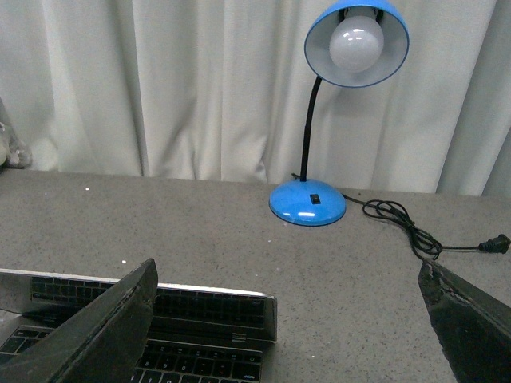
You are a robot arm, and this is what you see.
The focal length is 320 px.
**fingers to the blue desk lamp seen at (357, 43) how far
Answer in centimeters. Tell me briefly.**
The separation between the fingertips and the blue desk lamp seen at (357, 43) measures 34.3 centimetres.

